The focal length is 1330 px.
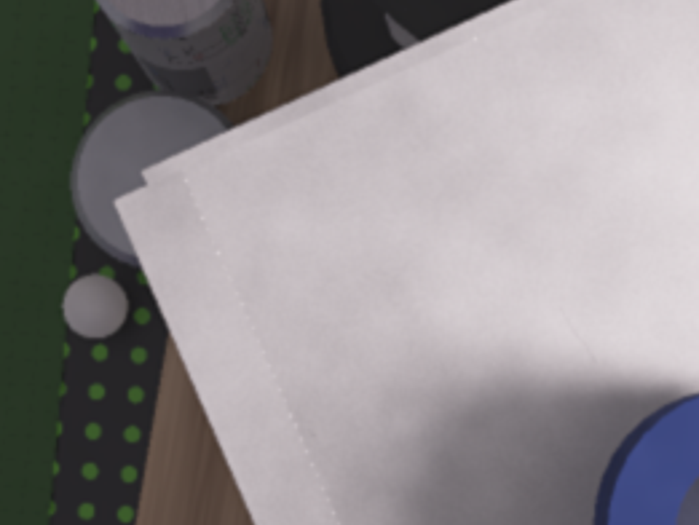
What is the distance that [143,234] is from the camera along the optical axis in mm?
287

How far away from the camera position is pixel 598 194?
0.28 m

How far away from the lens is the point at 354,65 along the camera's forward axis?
24.38 inches

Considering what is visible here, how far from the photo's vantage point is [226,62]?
1.945ft

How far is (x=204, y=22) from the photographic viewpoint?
0.54m

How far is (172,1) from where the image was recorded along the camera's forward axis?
53.6 cm

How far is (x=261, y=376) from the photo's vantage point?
282mm

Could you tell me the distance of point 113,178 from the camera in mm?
616

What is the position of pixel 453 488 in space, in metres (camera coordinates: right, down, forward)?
(0.022, 0.048, 0.278)

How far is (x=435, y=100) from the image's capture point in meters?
0.29
